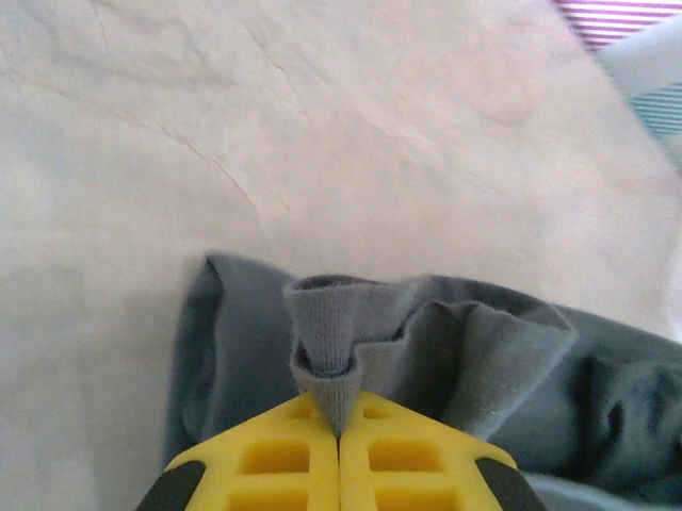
depth at pixel (296, 425): 74 mm
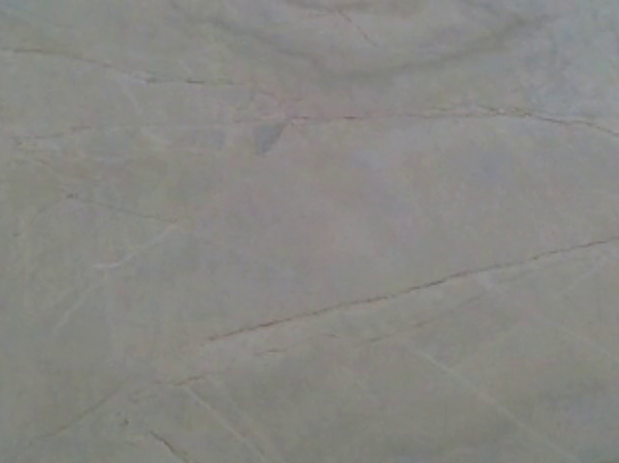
depth at pixel (442, 44): 200 mm
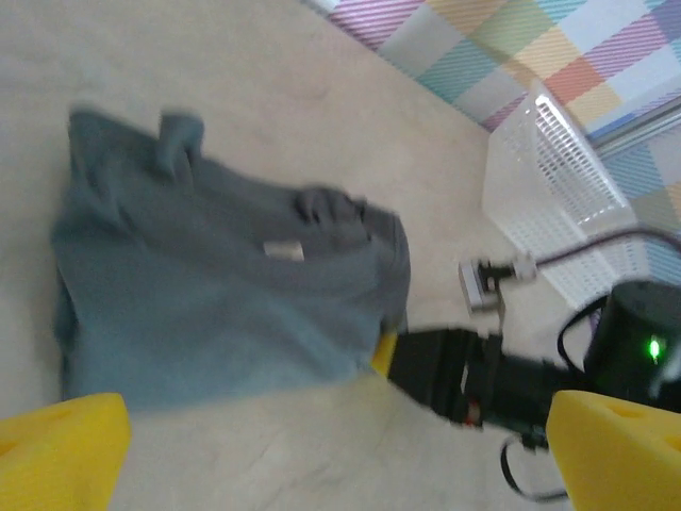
depth at pixel (176, 466): 237 mm
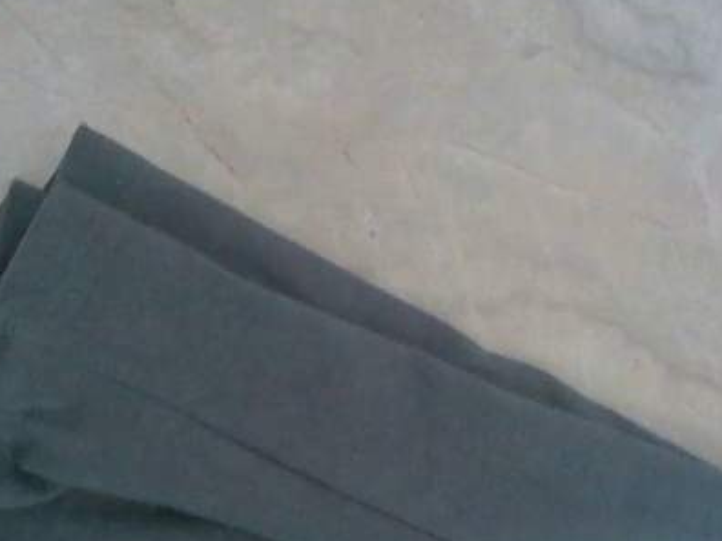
depth at pixel (518, 8): 282 mm
